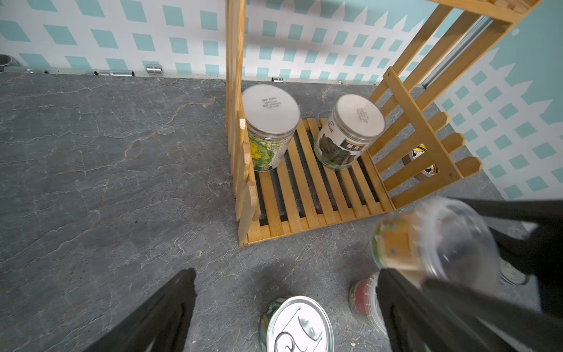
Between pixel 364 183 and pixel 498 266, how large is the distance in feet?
0.77

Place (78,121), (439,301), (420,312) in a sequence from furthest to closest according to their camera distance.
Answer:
(78,121) → (439,301) → (420,312)

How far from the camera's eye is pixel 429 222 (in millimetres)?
142

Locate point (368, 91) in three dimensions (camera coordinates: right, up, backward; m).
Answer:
(0.240, 0.209, -0.561)

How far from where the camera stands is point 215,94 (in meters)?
0.41

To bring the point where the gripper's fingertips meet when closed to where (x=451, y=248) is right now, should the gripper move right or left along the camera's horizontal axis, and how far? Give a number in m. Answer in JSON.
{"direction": "right", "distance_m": 0.118}

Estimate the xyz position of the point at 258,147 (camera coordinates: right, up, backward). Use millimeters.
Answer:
(-35, 29, -270)

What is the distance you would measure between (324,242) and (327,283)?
0.06 metres

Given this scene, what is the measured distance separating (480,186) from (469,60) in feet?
1.31

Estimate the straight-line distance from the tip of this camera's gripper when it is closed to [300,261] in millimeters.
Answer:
225

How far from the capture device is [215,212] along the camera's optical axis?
303mm

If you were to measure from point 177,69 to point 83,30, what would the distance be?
146mm

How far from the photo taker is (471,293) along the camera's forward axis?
11.7cm

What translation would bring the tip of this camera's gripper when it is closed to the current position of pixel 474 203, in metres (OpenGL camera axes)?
(0.153, 0.025, -0.063)

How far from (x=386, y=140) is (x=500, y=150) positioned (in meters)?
0.45

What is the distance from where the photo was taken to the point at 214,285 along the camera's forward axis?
0.26 meters

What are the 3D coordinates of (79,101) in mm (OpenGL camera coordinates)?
(-342, 108, -328)

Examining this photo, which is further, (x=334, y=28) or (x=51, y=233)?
(x=334, y=28)

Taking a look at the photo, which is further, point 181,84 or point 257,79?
point 257,79

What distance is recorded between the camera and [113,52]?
1.218 feet

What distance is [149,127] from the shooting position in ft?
1.11

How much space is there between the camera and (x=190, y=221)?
0.946 feet

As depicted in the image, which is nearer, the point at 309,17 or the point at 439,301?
the point at 439,301

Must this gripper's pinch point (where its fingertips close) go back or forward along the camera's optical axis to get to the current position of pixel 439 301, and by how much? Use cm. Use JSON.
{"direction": "forward", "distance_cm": 3.4}

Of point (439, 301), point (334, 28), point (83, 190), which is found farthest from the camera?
point (334, 28)

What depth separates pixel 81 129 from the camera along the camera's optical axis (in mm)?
308

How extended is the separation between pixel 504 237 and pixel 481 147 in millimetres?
620
